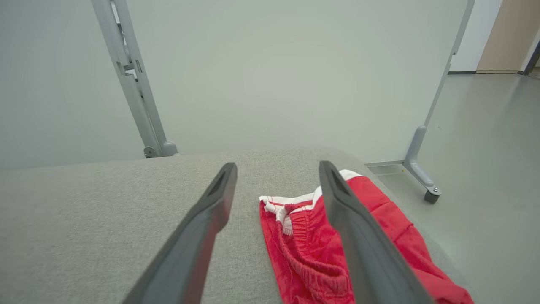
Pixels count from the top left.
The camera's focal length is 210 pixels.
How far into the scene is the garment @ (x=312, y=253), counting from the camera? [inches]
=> 7.5
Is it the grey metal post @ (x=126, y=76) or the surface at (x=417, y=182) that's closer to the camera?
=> grey metal post @ (x=126, y=76)
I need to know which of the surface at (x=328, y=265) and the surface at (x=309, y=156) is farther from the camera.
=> surface at (x=309, y=156)
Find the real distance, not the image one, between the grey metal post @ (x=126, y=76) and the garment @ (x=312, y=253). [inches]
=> 25.9
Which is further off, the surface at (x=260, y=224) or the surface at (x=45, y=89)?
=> surface at (x=45, y=89)
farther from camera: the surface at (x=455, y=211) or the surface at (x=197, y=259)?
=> surface at (x=455, y=211)
